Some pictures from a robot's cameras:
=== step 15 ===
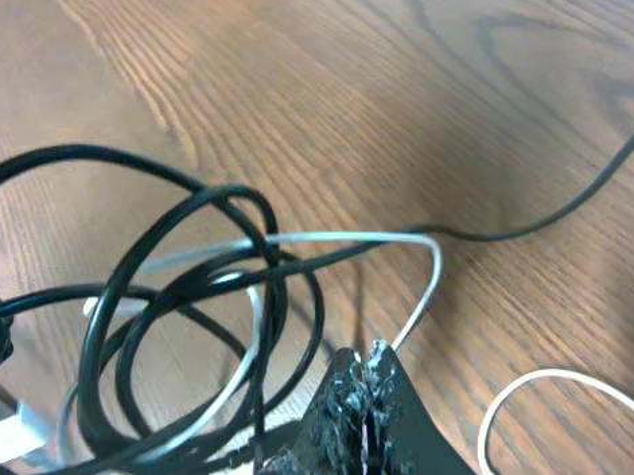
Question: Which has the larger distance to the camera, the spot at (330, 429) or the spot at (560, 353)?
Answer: spot at (560, 353)

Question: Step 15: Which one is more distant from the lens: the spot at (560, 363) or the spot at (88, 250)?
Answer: spot at (88, 250)

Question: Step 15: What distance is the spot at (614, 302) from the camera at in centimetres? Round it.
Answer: 23

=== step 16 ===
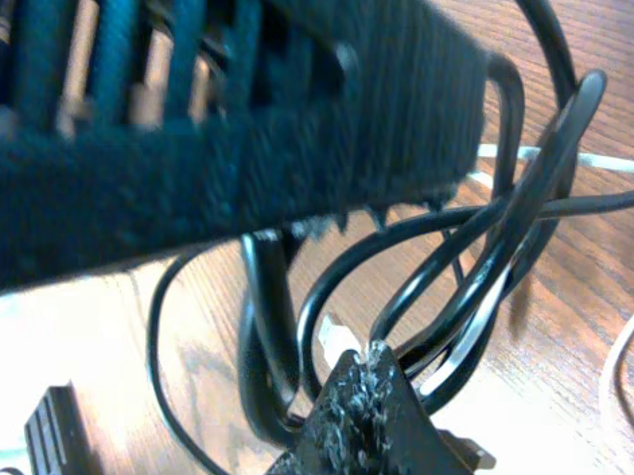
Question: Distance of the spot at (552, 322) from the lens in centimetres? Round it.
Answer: 23

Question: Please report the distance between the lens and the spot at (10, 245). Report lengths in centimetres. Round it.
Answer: 3

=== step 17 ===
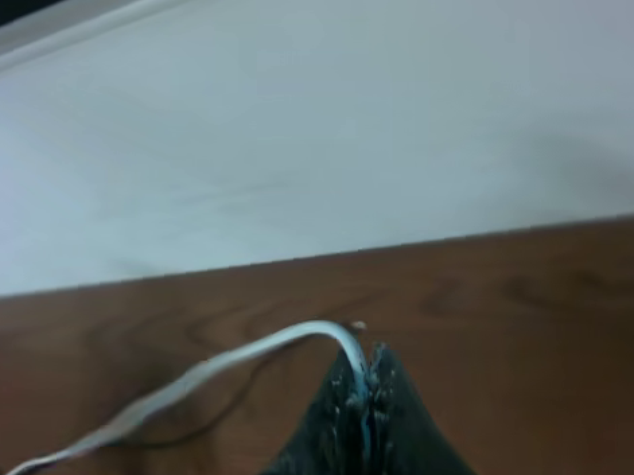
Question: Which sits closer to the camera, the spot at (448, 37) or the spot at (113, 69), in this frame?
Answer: spot at (448, 37)

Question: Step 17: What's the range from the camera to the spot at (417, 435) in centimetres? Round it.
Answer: 6

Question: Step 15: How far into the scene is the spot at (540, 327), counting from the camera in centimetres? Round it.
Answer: 24

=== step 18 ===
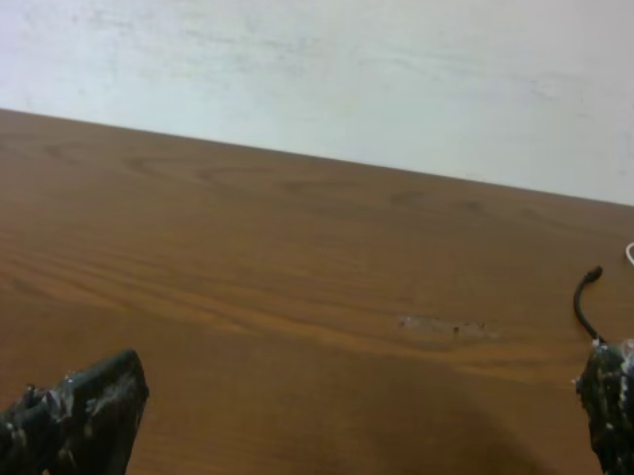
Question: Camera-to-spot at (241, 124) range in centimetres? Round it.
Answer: 63

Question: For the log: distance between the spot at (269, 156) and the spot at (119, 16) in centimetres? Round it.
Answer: 27

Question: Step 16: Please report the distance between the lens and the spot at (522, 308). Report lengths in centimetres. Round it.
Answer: 24

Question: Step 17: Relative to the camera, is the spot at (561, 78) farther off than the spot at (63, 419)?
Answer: No.

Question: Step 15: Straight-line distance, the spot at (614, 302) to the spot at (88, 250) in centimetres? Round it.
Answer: 39

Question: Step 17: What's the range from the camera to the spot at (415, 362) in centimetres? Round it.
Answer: 46

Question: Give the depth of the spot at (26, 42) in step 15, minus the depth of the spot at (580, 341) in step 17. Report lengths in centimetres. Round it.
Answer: 17

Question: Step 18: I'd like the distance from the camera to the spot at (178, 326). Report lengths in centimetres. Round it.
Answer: 33

